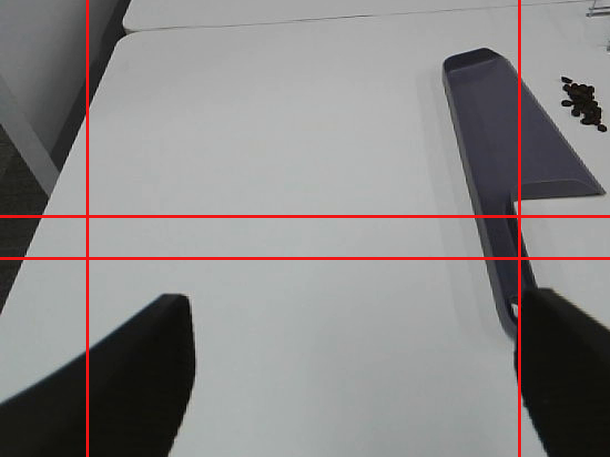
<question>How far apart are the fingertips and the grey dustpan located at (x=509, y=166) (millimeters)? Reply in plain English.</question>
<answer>I estimate 409 mm.</answer>
